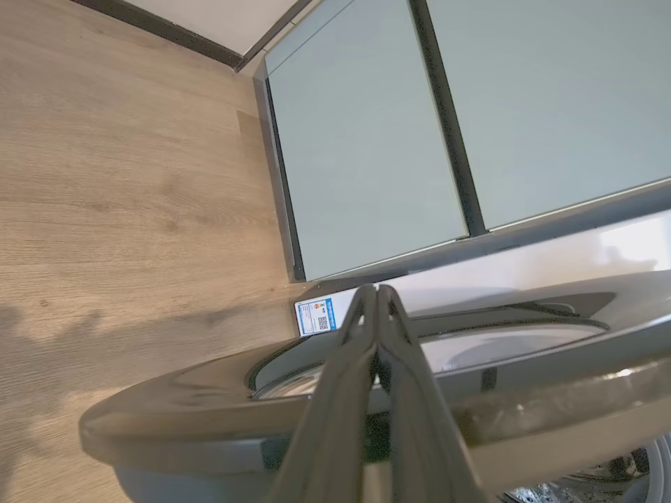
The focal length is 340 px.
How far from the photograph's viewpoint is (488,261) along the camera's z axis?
0.472 m

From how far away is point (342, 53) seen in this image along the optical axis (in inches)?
25.38

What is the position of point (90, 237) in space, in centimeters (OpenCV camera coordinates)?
(-38.8, -2.2, 58.3)

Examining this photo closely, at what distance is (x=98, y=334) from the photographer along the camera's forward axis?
552mm

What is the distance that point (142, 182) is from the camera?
66.1 cm

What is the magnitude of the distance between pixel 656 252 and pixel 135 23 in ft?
3.209

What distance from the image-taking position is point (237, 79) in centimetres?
88.9

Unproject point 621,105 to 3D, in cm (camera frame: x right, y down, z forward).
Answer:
(31.9, -16.4, 33.6)

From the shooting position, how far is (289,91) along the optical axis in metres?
0.763

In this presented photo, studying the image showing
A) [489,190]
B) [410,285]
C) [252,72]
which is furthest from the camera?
[252,72]

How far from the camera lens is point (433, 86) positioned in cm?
52.1

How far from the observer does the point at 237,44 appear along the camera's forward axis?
81.9cm

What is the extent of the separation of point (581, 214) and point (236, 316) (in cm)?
61.8

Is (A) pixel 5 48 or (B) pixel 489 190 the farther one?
(A) pixel 5 48

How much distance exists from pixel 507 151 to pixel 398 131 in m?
0.192

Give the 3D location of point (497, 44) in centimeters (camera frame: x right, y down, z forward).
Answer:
(21.8, -28.3, 43.1)

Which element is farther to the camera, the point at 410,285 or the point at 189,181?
the point at 189,181

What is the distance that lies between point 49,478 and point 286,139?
67.4 centimetres

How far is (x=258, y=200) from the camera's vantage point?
0.829 m

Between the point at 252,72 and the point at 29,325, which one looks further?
the point at 252,72

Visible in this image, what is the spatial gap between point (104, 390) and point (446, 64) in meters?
0.701

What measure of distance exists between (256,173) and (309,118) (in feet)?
0.683

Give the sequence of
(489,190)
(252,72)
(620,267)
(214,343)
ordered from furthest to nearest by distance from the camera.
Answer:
1. (252,72)
2. (214,343)
3. (489,190)
4. (620,267)
